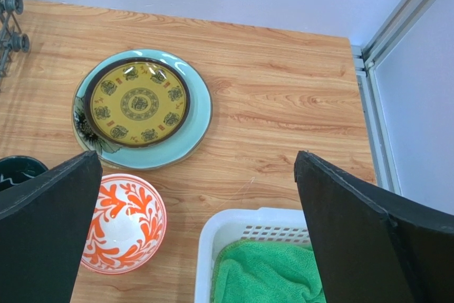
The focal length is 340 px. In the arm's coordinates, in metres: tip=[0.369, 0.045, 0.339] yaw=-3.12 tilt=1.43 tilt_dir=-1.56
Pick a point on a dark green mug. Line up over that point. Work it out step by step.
Dark green mug: at (1, 174)
Going straight down, the gripper lands at: (174, 269)
Error right in the picture ≈ -0.204 m
Error up in the picture ≈ 0.086 m
Picture right, in the arm's axes = (cos(yaw), sin(yaw)) = (cos(-3.12), sin(-3.12)) = (-1.000, -0.022)
Picture up, in the arm's axes = (-sin(yaw), cos(yaw)) = (0.022, -1.000)
Move = error right × picture right + error up × picture up = -0.204 × (-1.000, -0.022) + 0.086 × (0.022, -1.000) = (0.206, -0.082) m
Goal = tip + move = (0.369, 0.045) + (0.206, -0.082) = (0.575, -0.037) m
Distance to move = √(0.206² + (-0.082)²) = 0.222 m
Lined up before moving (within 0.02 m)? 0.222 ≥ 0.02, so no
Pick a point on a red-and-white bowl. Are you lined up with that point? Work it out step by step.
Red-and-white bowl: at (124, 222)
Going straight down, the gripper lands at: (174, 269)
Error right in the picture ≈ -0.066 m
Error up in the picture ≈ 0.052 m
Picture right, in the arm's axes = (cos(yaw), sin(yaw)) = (cos(-3.12), sin(-3.12)) = (-1.000, -0.022)
Picture up, in the arm's axes = (-sin(yaw), cos(yaw)) = (0.022, -1.000)
Move = error right × picture right + error up × picture up = -0.066 × (-1.000, -0.022) + 0.052 × (0.022, -1.000) = (0.067, -0.051) m
Goal = tip + move = (0.369, 0.045) + (0.067, -0.051) = (0.436, -0.006) m
Distance to move = √(0.067² + (-0.051)²) = 0.084 m
Lined up (within 0.02 m)? 0.084 ≥ 0.02, so no
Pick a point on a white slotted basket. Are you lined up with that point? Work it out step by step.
White slotted basket: at (239, 222)
Going straight down, the gripper lands at: (174, 269)
Error right in the picture ≈ 0.064 m
Error up in the picture ≈ 0.034 m
Picture right, in the arm's axes = (cos(yaw), sin(yaw)) = (cos(-3.12), sin(-3.12)) = (-1.000, -0.022)
Picture up, in the arm's axes = (-sin(yaw), cos(yaw)) = (0.022, -1.000)
Move = error right × picture right + error up × picture up = 0.064 × (-1.000, -0.022) + 0.034 × (0.022, -1.000) = (-0.063, -0.035) m
Goal = tip + move = (0.369, 0.045) + (-0.063, -0.035) = (0.306, 0.010) m
Distance to move = √((-0.063)² + (-0.035)²) = 0.072 m
Lined up (within 0.02 m)? 0.072 ≥ 0.02, so no
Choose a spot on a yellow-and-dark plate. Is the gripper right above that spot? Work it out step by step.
Yellow-and-dark plate: at (138, 103)
Going straight down, the gripper lands at: (174, 269)
Error right in the picture ≈ -0.062 m
Error up in the picture ≈ 0.220 m
Picture right, in the arm's axes = (cos(yaw), sin(yaw)) = (cos(-3.12), sin(-3.12)) = (-1.000, -0.022)
Picture up, in the arm's axes = (-sin(yaw), cos(yaw)) = (0.022, -1.000)
Move = error right × picture right + error up × picture up = -0.062 × (-1.000, -0.022) + 0.220 × (0.022, -1.000) = (0.067, -0.219) m
Goal = tip + move = (0.369, 0.045) + (0.067, -0.219) = (0.436, -0.174) m
Distance to move = √(0.067² + (-0.219)²) = 0.229 m
Lined up (within 0.02 m)? 0.229 ≥ 0.02, so no
